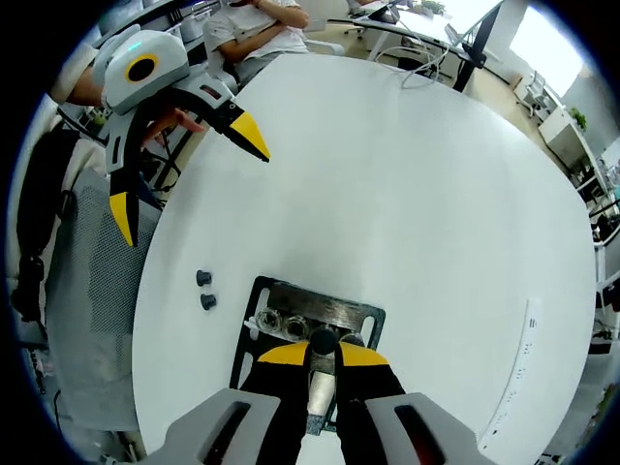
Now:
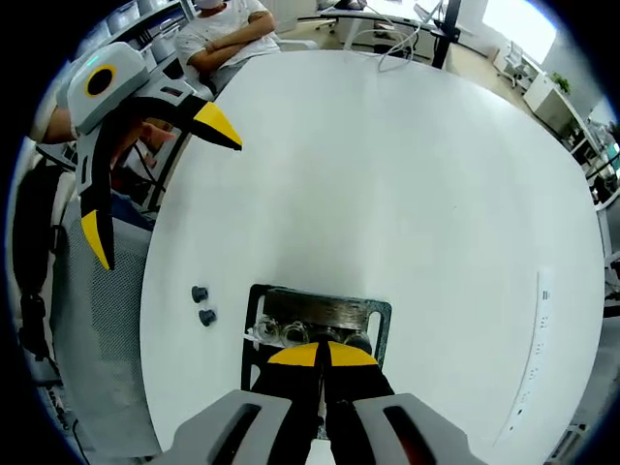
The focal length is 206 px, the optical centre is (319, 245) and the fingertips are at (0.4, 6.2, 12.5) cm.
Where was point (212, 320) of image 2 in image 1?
[213, 305]
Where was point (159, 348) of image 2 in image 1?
[154, 325]
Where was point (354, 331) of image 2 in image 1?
[349, 331]
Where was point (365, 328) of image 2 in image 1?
[359, 330]
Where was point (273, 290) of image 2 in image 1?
[278, 283]
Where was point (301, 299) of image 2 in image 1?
[304, 296]
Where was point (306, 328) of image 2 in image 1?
[306, 323]
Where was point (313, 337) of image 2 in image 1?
[313, 332]
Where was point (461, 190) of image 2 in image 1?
[463, 212]
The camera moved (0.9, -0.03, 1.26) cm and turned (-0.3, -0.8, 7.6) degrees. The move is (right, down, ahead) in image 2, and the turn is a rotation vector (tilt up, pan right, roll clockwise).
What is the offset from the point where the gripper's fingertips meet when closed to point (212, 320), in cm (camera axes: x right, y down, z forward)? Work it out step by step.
In image 1: (213, 305)
Lens distortion: too large to triangulate
Depth by eye ≈ 18.6 cm
Right of the camera ≈ -11.2 cm
Down from the camera ≈ 7.9 cm
Offset = (right, down, depth) − fingertips = (-11.2, 7.9, 18.6) − (0.4, 6.2, 12.5) = (-11.6, 1.7, 6.1) cm
Between the fingers? no
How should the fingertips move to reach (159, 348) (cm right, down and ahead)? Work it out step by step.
In image 1: (154, 325)
Lens distortion: too large to triangulate
Depth by eye ≈ 18.5 cm
Right of the camera ≈ -21.1 cm
Down from the camera ≈ 13.5 cm
Offset = (right, down, depth) − fingertips = (-21.1, 13.5, 18.5) − (0.4, 6.2, 12.5) = (-21.5, 7.3, 6.0) cm
Between the fingers? no
